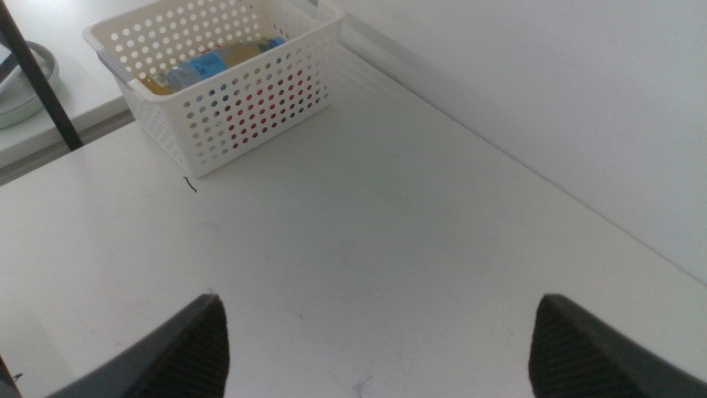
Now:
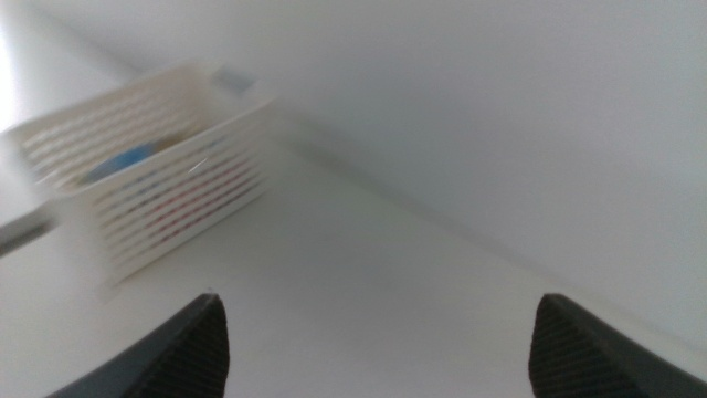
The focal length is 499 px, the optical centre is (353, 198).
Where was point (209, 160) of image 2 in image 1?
[290, 67]
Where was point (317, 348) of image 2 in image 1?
[378, 261]
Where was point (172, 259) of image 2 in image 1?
[250, 158]
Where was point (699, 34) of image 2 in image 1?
out of view
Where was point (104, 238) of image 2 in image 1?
[192, 136]
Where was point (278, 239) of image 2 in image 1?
[348, 149]
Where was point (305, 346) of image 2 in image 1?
[368, 258]
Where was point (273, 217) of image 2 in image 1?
[344, 125]
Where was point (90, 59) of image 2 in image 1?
out of view
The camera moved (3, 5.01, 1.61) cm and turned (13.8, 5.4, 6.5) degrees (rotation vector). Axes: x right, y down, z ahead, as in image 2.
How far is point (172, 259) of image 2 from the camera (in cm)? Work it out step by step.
Match in image 1: (250, 158)
Lens distortion: small
Corrected for the turn = (250, 158) rotated by (-13.8, -5.4, -6.5) degrees = (201, 295)
Disparity in y = 295 - 259 = 36 px
Pixels from centre = 295 - 198 = 97 px
Depth = (focal length · move down - pixels from centre · move ahead) / disparity = (499 · 5.01 - 97 · 1.61) / 36 = (2499.99 - 156.17) / 36 = 2343.82 / 36 = 65.1 cm
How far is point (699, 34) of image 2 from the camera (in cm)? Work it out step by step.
Match in image 1: out of view, so can't triangulate
Estimated depth ≈ 38.9 cm
